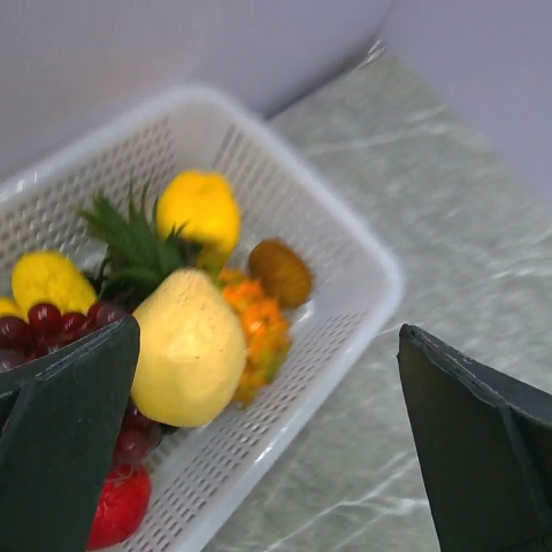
Query: left or right of the jaws: the white basket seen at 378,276
Result: Right.
Query: left or right of the jaws: the orange pineapple
Result: Left.
Query: left or right of the jaws: the large yellow fruit seen at 191,352
Result: Left.
Query: From this vantage point, how far off is the orange pineapple?
Result: Roughly 0.331 meters.
Query: How far is it, along the gripper's heading, from the fingertips to the white basket?
Result: Roughly 0.165 meters.
Query: How far do the arm's fingertips sit from the brownish round fruit seen at 283,270?
Result: Roughly 0.252 meters.
Query: Along the direction of approach, how far does the large yellow fruit seen at 191,352 lie ahead of the tips?
Result: Roughly 0.043 meters.
